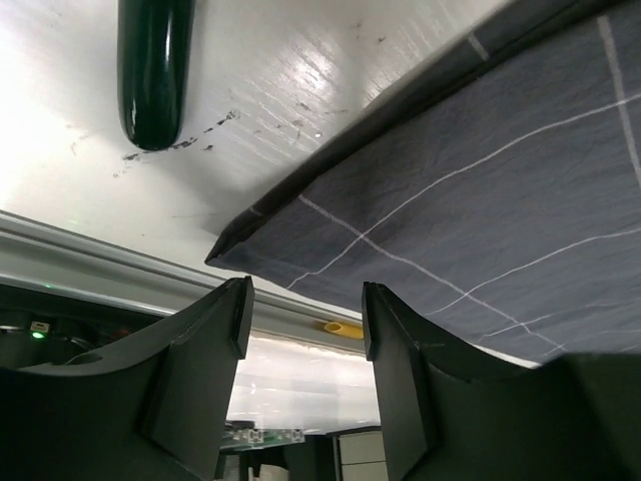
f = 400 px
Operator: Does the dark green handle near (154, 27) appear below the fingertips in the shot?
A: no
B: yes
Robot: A
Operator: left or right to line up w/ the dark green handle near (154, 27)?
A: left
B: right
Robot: A
